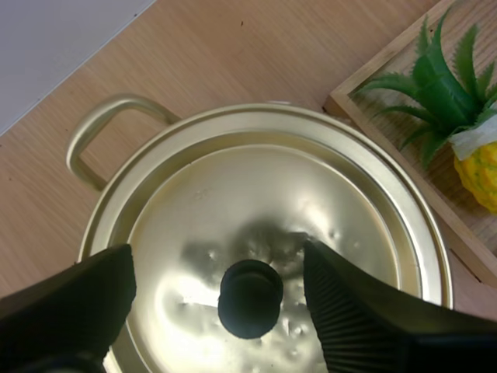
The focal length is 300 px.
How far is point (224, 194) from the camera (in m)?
0.146
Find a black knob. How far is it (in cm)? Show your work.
Location: (250, 298)
Endpoints: (244, 338), (256, 259)
Size in pixels = sqrt((256 - 244)**2 + (338 - 259)**2) = 80 px
True size ~ 3.2 cm
Distance = focal length * true size / size in pixels = 300 * 3.2 / 80 = 12.0 cm
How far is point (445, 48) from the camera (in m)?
0.204
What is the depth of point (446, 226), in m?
0.186
